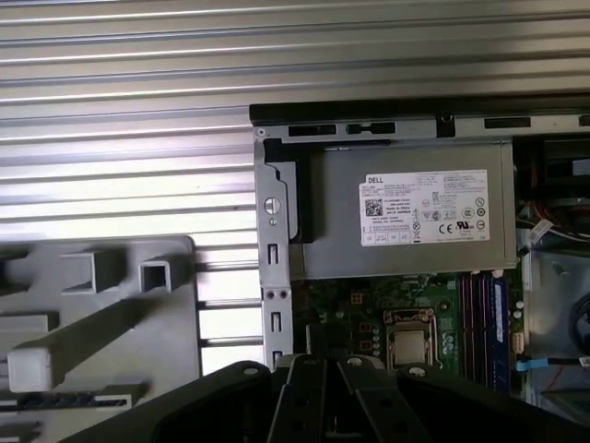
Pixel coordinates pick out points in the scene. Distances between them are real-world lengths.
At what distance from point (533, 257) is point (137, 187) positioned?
41.0 centimetres

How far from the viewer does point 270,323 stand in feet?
0.667

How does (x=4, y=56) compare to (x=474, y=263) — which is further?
(x=4, y=56)

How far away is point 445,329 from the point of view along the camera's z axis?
1.192 ft

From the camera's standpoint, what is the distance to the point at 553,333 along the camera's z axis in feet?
1.245

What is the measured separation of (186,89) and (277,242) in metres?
0.243

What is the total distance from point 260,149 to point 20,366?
0.207 meters

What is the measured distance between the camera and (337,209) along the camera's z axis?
0.217 meters

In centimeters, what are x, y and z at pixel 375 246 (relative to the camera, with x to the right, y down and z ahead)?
(4.8, 1.3, 21.8)

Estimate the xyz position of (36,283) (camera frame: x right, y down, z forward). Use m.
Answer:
(-0.265, 0.059, 0.368)

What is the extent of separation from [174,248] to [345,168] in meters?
0.223

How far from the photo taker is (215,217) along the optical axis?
37.2 cm

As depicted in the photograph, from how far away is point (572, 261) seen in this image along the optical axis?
14.83 inches

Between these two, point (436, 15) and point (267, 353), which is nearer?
point (267, 353)

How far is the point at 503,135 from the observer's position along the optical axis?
0.682 ft

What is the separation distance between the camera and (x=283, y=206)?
0.202m

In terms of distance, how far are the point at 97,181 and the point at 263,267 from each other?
0.856 ft

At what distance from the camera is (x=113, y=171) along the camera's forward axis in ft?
1.220

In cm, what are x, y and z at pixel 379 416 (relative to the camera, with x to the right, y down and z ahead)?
(2.0, 4.4, 8.4)

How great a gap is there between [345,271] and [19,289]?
339 millimetres
